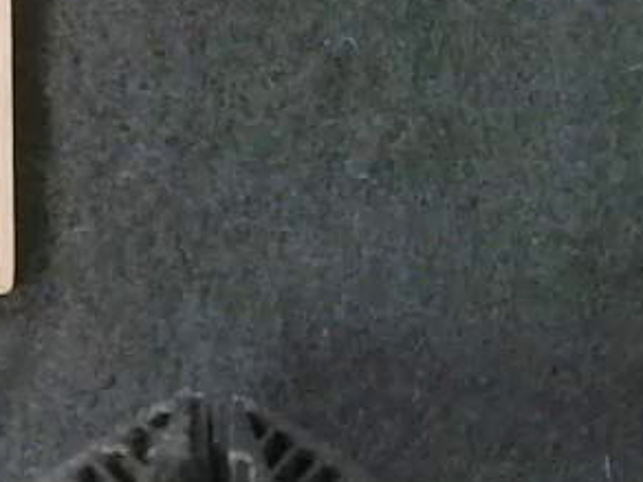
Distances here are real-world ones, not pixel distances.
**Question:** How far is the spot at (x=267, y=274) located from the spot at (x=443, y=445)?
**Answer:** 3.5 centimeters

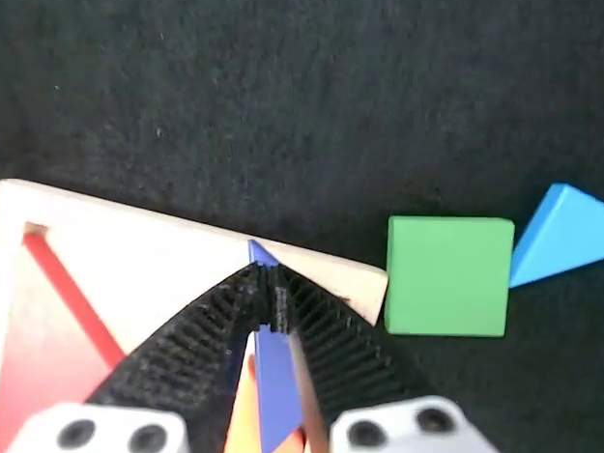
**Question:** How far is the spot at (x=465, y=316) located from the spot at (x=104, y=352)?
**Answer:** 11.4 centimeters

